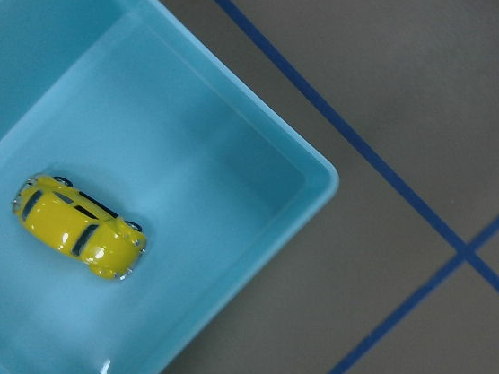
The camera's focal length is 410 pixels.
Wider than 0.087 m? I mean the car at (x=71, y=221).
No.
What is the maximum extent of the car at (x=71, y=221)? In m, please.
About 0.118 m.
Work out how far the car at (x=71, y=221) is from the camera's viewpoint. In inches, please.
About 13.3 in.
